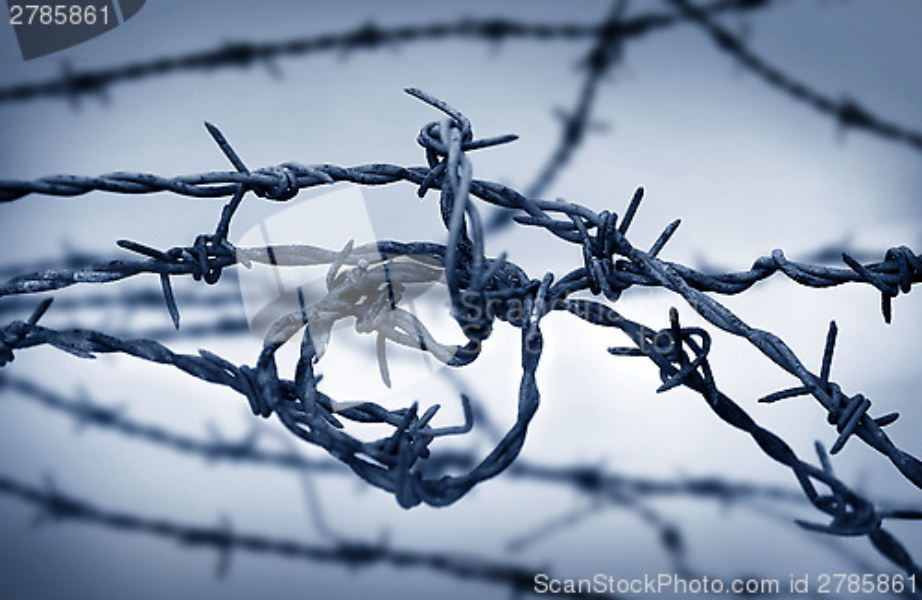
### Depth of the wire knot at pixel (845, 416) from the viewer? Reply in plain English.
That's 14.8 inches.

